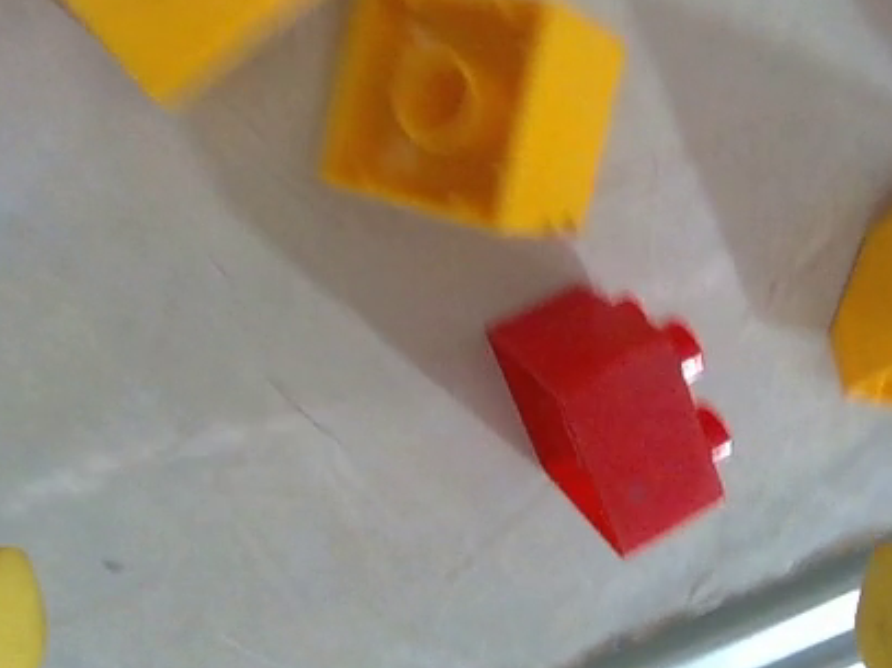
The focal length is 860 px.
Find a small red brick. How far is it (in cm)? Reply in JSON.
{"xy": [614, 415], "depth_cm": 12.4}
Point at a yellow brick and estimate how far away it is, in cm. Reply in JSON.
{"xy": [467, 106], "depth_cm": 11.8}
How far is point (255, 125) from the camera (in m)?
0.133
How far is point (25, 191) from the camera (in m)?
0.126
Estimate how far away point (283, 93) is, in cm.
13.3
